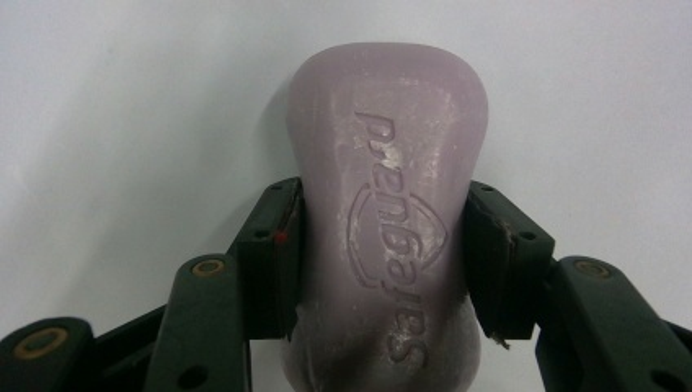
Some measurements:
1. Is the lilac soap bar at pixel <389, 213> set back farther from the camera than the spot at pixel <245, 201>? Return a boolean.
false
2. Depth comparison between the spot at pixel <283, 177> and the spot at pixel <500, 229>: which is farther?
spot at pixel <283, 177>
3. From where this photo was taken, how far away is the spot at pixel <576, 293>? Report lengths in metres. Number only.
0.061
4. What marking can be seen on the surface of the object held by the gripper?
It is marked with the word "Safeguard" and a shield-like outline.
5. please estimate depth for the spot at pixel <583, 265>
Report lengths in metres. Number only.
0.068
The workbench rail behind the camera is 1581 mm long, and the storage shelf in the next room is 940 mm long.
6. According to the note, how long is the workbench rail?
The workbench rail is 1581 mm long.
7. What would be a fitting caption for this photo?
A black gripper holds a pale purple bar of Safeguard soap over a plain whitish surface.
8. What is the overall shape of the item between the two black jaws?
Rounded, with a narrower waist
